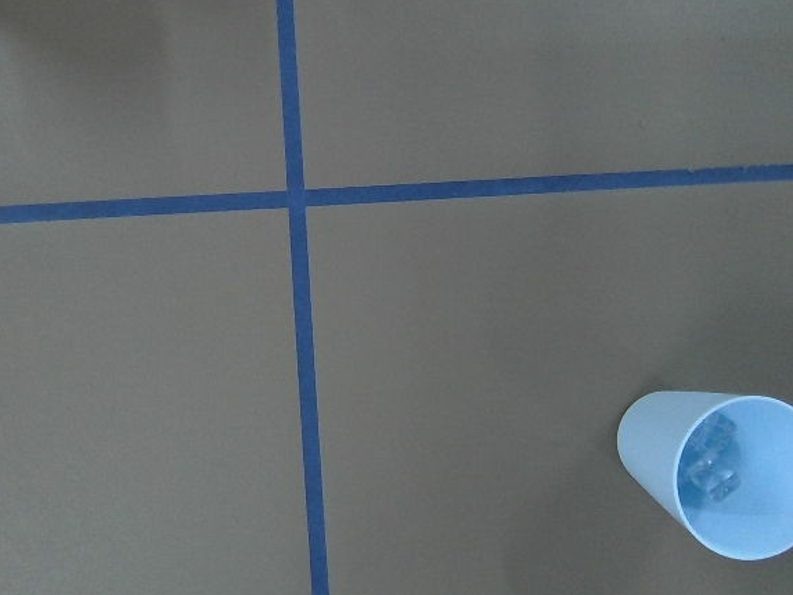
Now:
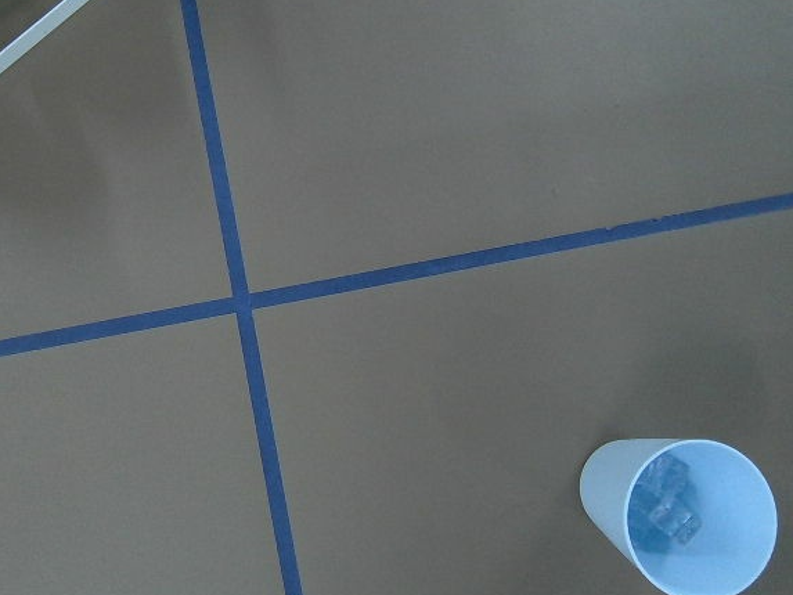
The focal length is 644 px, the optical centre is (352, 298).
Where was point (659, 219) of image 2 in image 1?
[746, 167]
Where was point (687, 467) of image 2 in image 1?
[733, 425]
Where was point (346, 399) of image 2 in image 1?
[392, 312]
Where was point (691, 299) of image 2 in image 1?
[764, 257]
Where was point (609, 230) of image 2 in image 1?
[692, 172]
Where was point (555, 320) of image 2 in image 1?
[620, 259]
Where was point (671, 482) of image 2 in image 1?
[717, 439]
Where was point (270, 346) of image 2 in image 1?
[320, 247]
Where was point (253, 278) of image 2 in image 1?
[311, 174]
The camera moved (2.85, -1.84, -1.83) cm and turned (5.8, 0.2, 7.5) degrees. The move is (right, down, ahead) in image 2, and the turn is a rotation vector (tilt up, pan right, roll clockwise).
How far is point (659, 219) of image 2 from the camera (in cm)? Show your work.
Match in image 1: (746, 167)
Lens distortion: small
Without the rotation = (746, 167) rotated by (-5.8, -0.2, -7.5) degrees = (720, 185)
Parallax in x = 720 − 659 = 61 px
Pixels from centre = 720 − 352 = 368 px
Depth = (focal length × move right − pixels from centre × move ahead) / parallax = (644 × 2.85 − 368 × (-1.83)) / 61 = (1835.4 − (-673.44)) / 61 = 2508.84 / 61 = 41.1 cm
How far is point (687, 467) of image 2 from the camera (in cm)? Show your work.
Match in image 1: (733, 425)
Lens distortion: small
Without the rotation = (733, 425) rotated by (-5.8, -0.2, -7.5) degrees = (756, 441)
Parallax in x = 756 − 687 = 69 px
Pixels from centre = 756 − 352 = 404 px
Depth = (focal length × move right − pixels from centre × move ahead) / parallax = (644 × 2.85 − 404 × (-1.83)) / 69 = (1835.4 − (-739.32)) / 69 = 2574.72 / 69 = 37.3 cm
